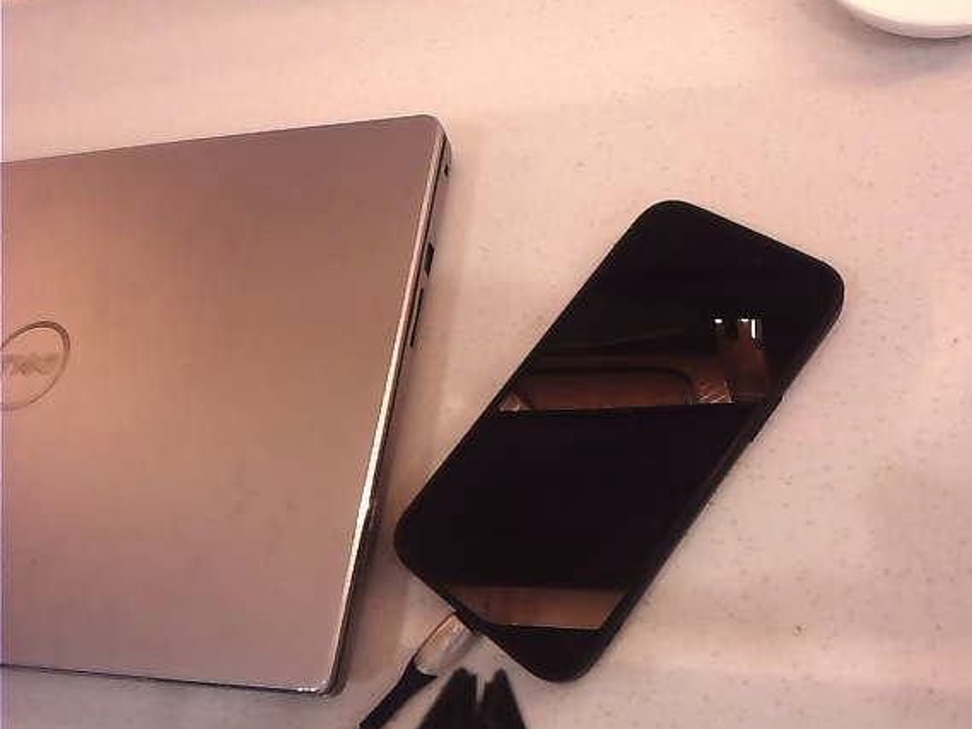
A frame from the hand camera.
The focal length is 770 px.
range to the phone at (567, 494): 25.1 centimetres
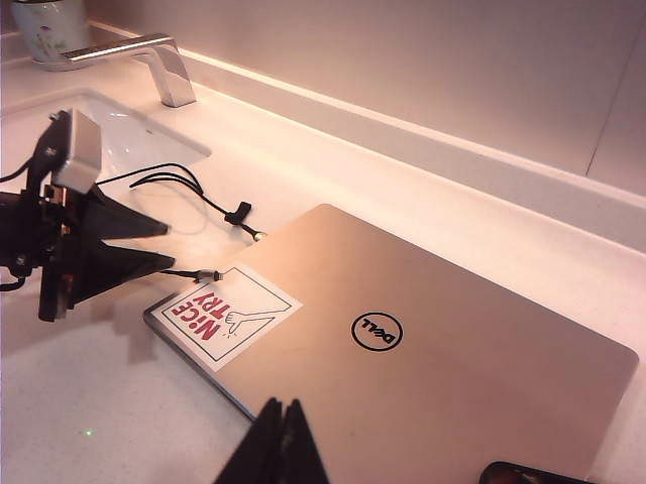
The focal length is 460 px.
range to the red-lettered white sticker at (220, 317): 37.8 centimetres
